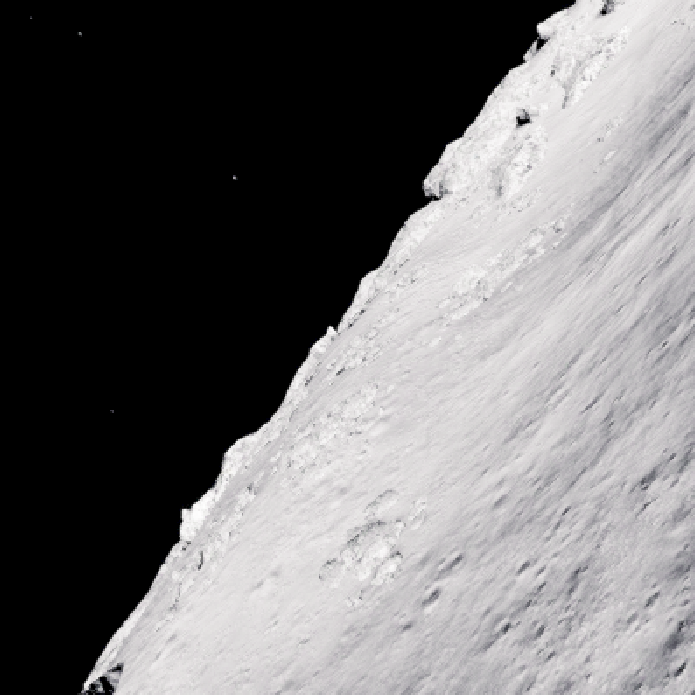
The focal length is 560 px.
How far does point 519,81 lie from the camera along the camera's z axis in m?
75.3

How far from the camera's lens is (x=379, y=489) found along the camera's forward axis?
24411mm

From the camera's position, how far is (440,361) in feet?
98.3

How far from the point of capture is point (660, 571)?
9.41m

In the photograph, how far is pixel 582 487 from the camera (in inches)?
524

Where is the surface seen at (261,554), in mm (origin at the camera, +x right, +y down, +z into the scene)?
(-4324, 10411, 28699)

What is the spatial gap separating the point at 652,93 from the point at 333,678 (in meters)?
46.1

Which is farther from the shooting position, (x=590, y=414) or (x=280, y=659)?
(x=280, y=659)

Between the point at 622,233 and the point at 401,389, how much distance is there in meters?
13.2

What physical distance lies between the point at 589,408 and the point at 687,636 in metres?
8.25

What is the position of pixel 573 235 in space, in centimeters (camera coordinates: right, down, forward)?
(1248, -623, 3078)

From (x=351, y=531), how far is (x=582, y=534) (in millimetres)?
12772

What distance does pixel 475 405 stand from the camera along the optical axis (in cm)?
2369

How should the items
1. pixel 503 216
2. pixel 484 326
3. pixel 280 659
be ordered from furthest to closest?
pixel 503 216, pixel 484 326, pixel 280 659

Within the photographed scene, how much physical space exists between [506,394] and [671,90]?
98.6ft

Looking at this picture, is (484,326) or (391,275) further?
(391,275)

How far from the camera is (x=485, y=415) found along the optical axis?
72.9 feet

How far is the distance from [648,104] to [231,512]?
138 feet

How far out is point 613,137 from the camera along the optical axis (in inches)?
1684

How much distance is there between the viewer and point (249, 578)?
91.2 feet

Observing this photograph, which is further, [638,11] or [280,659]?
[638,11]

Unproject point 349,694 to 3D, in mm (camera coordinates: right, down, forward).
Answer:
(58, 9358, 15473)

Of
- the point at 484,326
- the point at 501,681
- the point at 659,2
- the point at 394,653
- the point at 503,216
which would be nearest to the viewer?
the point at 501,681
